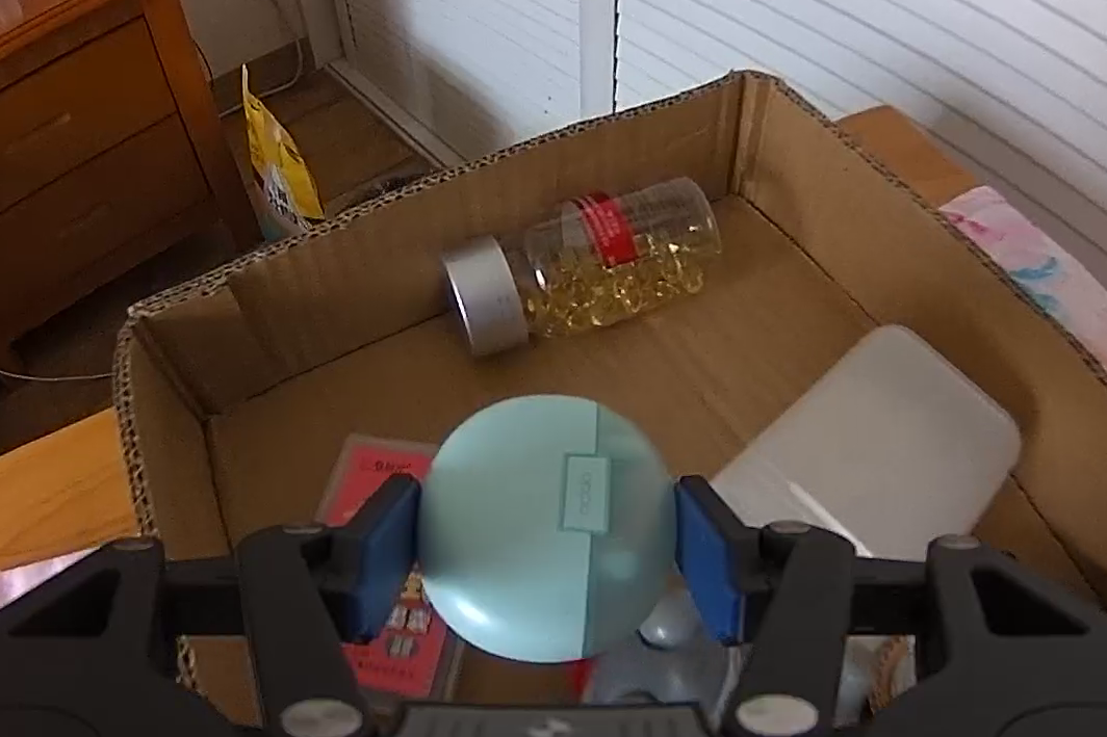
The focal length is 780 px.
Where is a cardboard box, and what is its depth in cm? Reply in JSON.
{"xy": [248, 372], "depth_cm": 26.2}
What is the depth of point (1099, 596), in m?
0.20
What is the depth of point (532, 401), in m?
0.15
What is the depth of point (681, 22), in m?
0.63
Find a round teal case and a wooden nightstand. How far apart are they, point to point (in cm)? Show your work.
Round teal case: pixel (548, 499), depth ≈ 13.3 cm
Wooden nightstand: pixel (51, 147), depth ≈ 80.3 cm
Difference in the image plane ≈ 65.9 cm
Depth difference = 80.3 - 13.3 = 67.0 cm
Distance = √(difference in the image plane² + depth difference²) = √(65.9² + 67.0²) = 94.0 cm
